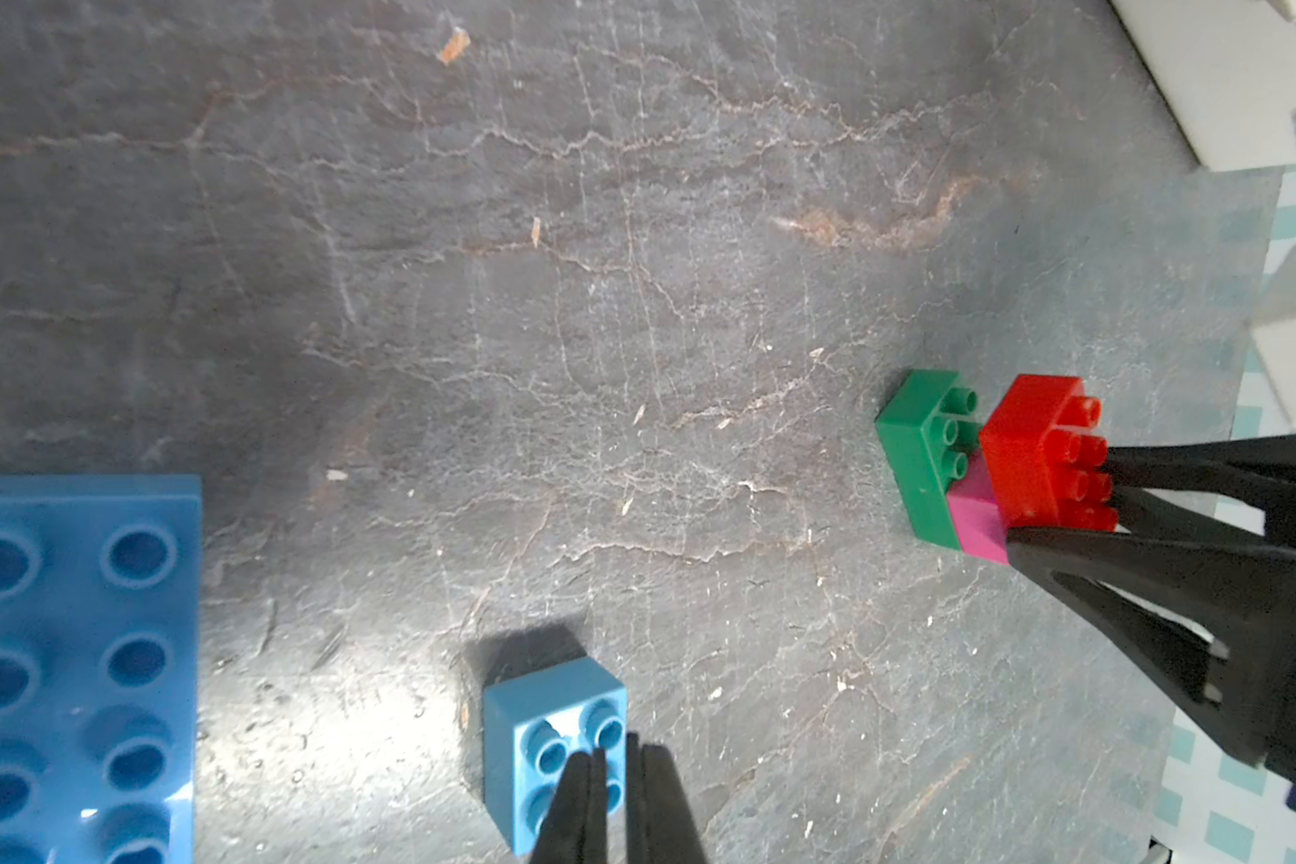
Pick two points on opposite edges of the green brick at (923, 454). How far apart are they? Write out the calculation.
Actual size ~ 6.0 cm
Endpoints: (911, 524), (938, 370)
Apparent size = sqrt((938 - 911)**2 + (524 - 370)**2) = 156 px
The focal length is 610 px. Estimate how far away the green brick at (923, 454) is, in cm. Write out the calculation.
Depth = focal length * actual size / apparent size = 610 * 6.0 / 156 = 23.5 cm
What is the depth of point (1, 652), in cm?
8.4
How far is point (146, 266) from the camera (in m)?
0.107
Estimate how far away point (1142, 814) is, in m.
0.527
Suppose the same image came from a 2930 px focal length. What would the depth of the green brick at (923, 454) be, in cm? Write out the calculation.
Depth = focal length * actual size / apparent size = 2930 * 6.0 / 156 = 112.7 cm
